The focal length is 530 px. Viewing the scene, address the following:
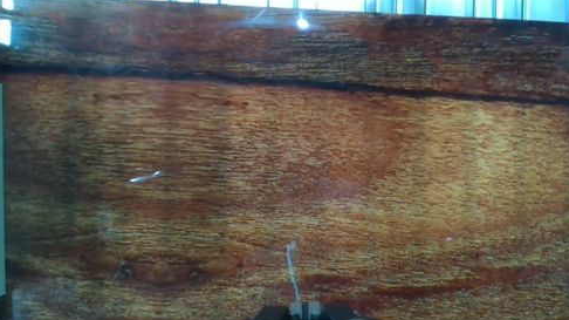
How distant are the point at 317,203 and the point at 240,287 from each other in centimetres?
9.0

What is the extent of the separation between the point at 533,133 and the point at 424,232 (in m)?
0.116

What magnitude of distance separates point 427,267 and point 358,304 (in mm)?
62

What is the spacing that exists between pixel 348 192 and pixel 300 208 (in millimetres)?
40

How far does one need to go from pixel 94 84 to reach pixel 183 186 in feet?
0.348

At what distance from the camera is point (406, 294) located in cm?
41.1

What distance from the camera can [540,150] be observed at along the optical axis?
407 mm

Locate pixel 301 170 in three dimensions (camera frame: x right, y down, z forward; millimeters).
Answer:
(13, 8, 417)

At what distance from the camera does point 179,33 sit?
42.4 centimetres

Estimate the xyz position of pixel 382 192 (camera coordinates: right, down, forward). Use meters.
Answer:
(0.077, 0.026, 0.413)

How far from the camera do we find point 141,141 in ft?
1.392

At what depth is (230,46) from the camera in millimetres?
422

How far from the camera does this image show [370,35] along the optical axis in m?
0.416

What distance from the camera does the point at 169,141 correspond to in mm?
423

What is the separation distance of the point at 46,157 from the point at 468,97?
33.6 centimetres

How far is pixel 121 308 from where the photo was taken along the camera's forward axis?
42.3 cm

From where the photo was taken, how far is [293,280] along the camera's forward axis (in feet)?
1.362

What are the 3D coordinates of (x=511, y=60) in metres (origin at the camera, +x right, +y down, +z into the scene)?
(0.179, -0.078, 0.410)
